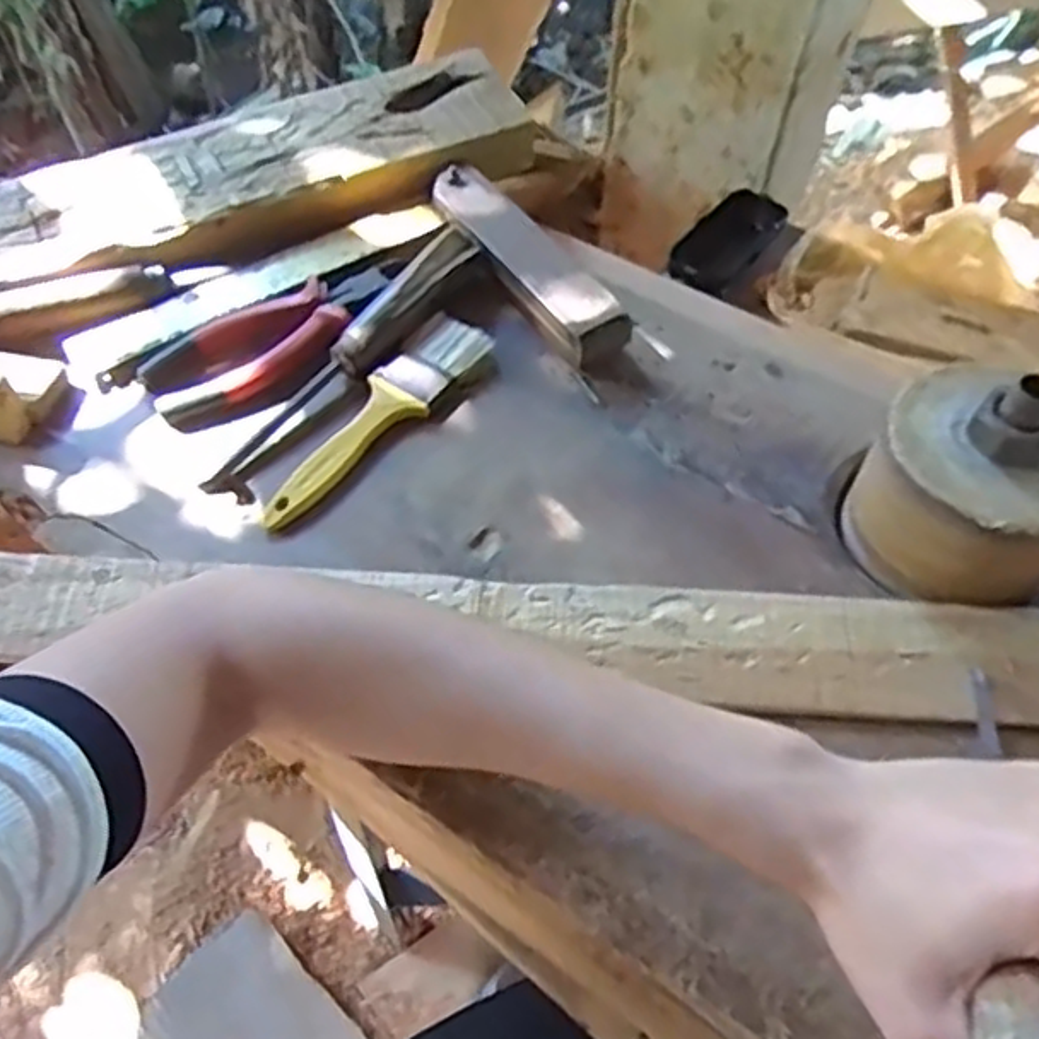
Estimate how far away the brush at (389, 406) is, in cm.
57.7
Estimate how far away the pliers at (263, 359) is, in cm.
61.2
